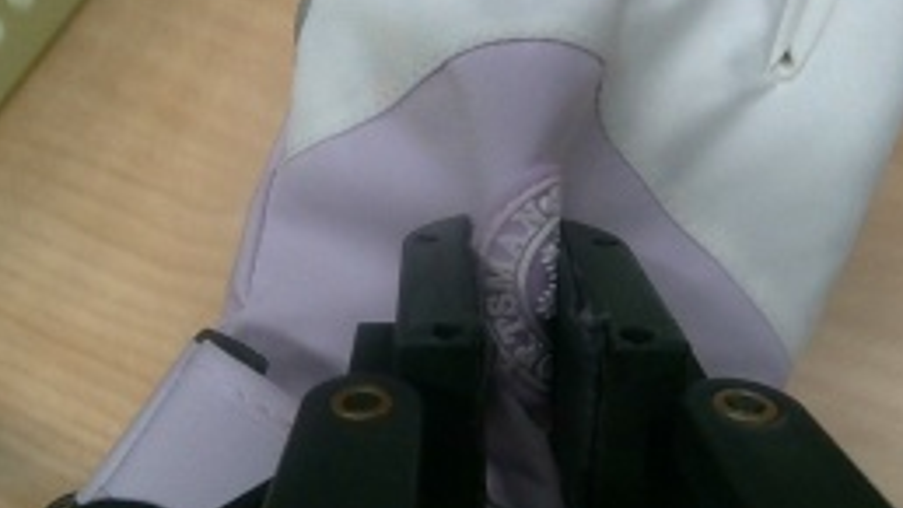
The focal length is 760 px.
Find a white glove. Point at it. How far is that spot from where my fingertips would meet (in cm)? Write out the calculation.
Where the fingertips would meet: pixel (493, 296), depth ≈ 11.2 cm
White glove: pixel (677, 47), depth ≈ 10.8 cm
Ahead = object depth − fingertip depth = 10.8 − 11.2 = -0.4 cm
Right of the fingertips ≈ 2.6 cm
Down from the fingertips ≈ -3.6 cm
Distance = √(ahead² + right² + down²) = √((-0.4)² + 2.6² + (-3.6)²) = 4.5 cm
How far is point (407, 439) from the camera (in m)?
0.07
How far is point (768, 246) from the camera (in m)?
0.12
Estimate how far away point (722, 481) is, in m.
0.06
